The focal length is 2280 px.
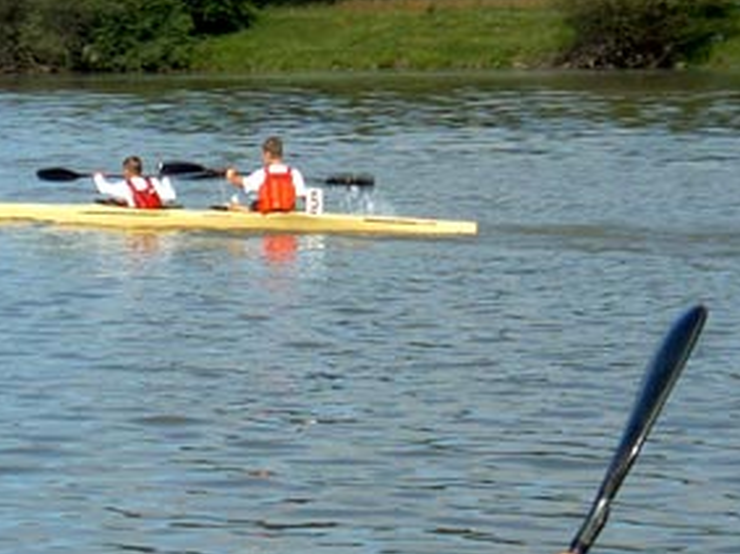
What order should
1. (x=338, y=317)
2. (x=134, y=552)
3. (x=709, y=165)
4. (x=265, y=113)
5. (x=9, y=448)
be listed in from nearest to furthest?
(x=134, y=552) → (x=9, y=448) → (x=338, y=317) → (x=709, y=165) → (x=265, y=113)

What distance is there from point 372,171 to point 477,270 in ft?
38.0

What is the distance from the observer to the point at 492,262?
22.4 m

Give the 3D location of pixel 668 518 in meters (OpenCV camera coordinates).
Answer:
(1.50, 1.22, 11.59)

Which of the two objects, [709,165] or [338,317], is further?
[709,165]

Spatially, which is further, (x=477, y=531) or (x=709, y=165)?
(x=709, y=165)

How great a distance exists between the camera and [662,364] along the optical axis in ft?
24.3

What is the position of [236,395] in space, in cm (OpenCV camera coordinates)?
(-90, 80, 1539)

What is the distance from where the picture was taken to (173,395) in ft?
50.4

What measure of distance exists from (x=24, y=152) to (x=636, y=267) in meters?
18.4

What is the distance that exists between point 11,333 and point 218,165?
620 inches

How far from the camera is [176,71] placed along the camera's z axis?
225 ft

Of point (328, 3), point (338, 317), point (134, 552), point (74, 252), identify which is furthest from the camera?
point (328, 3)

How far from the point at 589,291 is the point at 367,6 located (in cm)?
5609

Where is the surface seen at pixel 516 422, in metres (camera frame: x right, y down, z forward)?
(0.90, 0.90, 14.20)

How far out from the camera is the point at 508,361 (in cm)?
1653

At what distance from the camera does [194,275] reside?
2221 centimetres

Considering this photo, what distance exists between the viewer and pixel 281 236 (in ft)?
81.1

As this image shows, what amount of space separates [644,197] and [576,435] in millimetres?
14820

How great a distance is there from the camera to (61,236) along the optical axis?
25311 mm

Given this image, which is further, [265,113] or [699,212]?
[265,113]

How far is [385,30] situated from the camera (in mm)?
71049

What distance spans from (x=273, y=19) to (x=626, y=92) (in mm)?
25028
